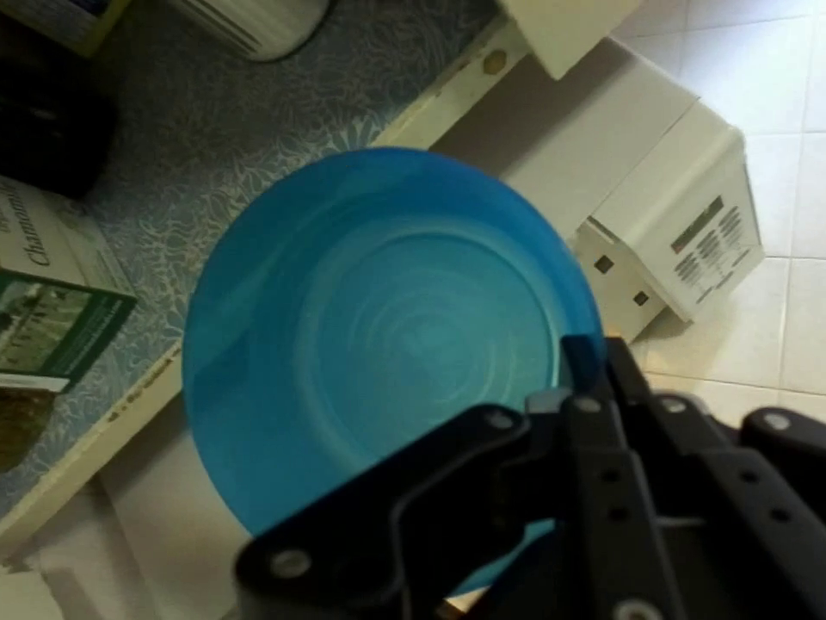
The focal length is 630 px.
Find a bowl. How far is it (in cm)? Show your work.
Pixel: (427, 310)
Edge pixels: (184, 395), (552, 228)
Size in the image = √((552 − 184)² + (395 − 228)²) = 404 px
Physical size ≈ 10.8 cm
Distance = focal length × physical size / size in the image = 630 × 10.8 / 404 = 16.8 cm
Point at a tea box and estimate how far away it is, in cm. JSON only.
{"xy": [14, 294], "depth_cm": 27.1}
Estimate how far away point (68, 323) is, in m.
0.297
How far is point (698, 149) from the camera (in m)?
0.309
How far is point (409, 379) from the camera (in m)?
0.185
